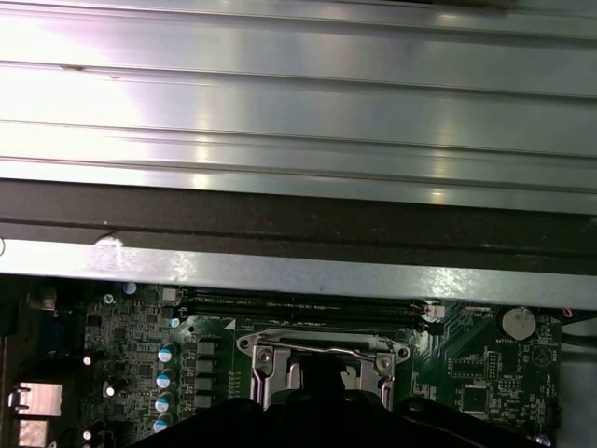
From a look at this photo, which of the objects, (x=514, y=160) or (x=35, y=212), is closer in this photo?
(x=35, y=212)

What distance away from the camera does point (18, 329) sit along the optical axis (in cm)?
19.0

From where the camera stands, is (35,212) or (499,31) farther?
(499,31)

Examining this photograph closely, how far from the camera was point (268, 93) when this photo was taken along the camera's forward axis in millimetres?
233

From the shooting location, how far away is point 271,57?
23.0 centimetres

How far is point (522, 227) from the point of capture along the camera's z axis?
0.071 m

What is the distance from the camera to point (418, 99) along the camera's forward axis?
0.230 m

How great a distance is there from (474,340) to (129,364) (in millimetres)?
207

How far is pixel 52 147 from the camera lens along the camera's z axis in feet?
0.775

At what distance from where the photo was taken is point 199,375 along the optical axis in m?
0.215

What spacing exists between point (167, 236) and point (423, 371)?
19.8 centimetres

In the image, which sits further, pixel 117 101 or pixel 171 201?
pixel 117 101

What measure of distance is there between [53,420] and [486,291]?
0.225m

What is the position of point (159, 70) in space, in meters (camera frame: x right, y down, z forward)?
(-0.088, -0.100, 0.231)

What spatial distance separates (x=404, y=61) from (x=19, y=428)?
0.978 feet

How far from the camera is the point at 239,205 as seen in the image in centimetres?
6.8

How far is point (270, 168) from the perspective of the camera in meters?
0.238

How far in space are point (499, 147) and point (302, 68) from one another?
13.2 centimetres

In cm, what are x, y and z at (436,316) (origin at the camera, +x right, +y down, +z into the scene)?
(7.6, 4.8, 20.3)

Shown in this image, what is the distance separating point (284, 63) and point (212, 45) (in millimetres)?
47

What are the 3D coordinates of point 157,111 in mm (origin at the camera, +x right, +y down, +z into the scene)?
(-91, -75, 235)
